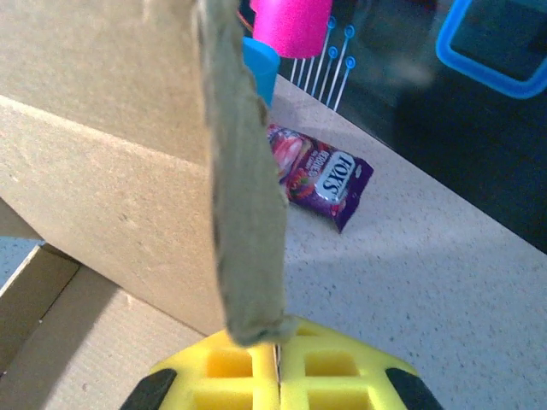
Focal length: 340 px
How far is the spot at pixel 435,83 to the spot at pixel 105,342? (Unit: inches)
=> approximately 18.3 in
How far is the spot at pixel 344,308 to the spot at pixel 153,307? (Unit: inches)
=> approximately 7.0 in
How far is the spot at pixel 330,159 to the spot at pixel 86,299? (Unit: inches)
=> approximately 12.1 in
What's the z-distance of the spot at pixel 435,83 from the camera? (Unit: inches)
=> approximately 17.0 in
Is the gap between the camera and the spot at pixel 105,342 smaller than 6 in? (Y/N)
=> N
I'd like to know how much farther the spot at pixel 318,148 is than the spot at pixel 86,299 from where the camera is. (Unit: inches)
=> approximately 6.5 in
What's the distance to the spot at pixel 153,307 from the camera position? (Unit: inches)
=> approximately 10.6 in
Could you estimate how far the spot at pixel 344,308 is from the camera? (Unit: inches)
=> approximately 12.9 in
